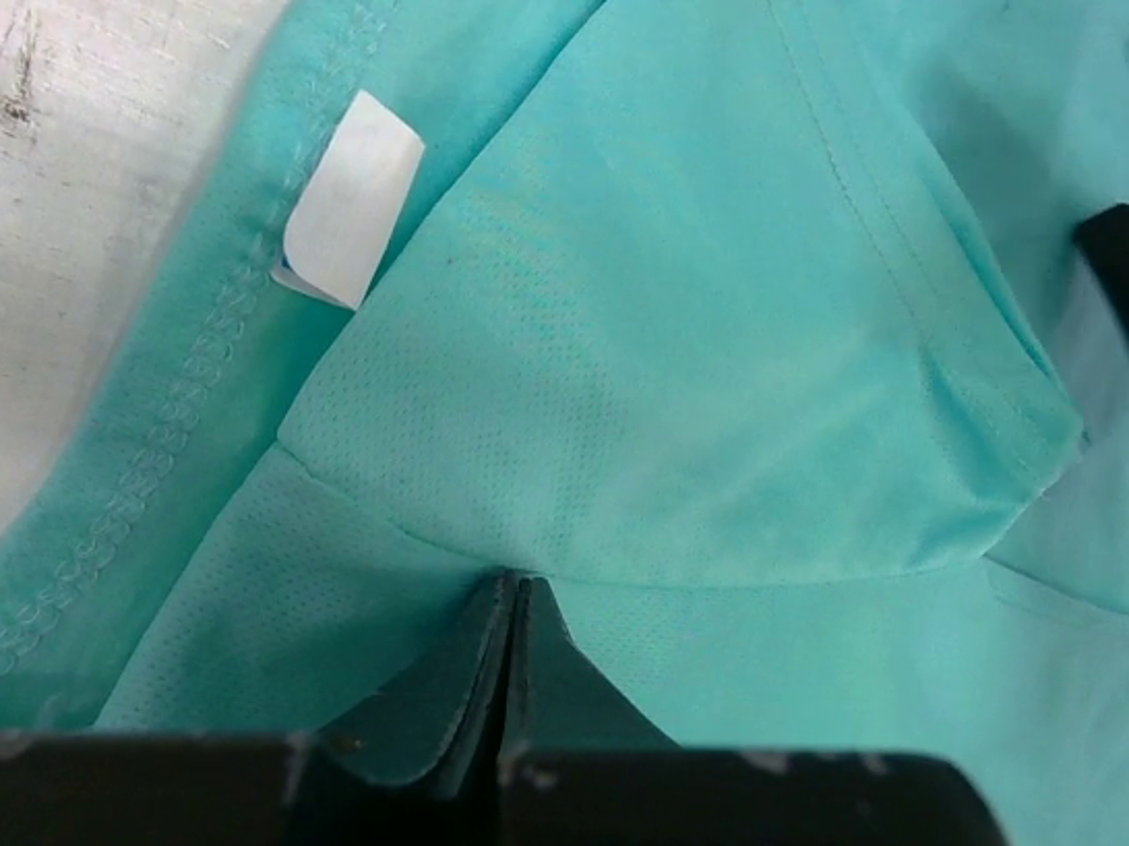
1. Hey, how wide's the white label located at (352,199) (centimeters)?
About 1.4 centimeters.
2. What's your best estimate of how long the white label located at (352,199) is (centimeters)?
About 3.1 centimeters.
3. Which object, the white label located at (352,199) or the teal cloth located at (534,468), has more distance to the camera?
The teal cloth.
4. Kindly provide the distance between the white label located at (352,199) and the teal cloth located at (534,468). Use centimeters.
About 5.3 centimeters.
